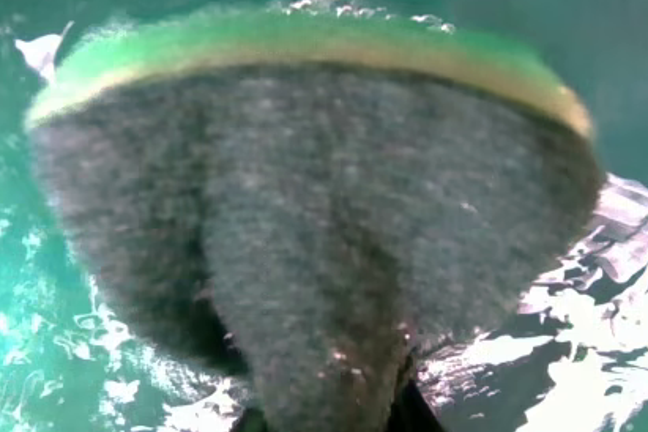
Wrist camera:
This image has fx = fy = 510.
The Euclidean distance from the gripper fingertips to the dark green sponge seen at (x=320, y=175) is 5 cm.
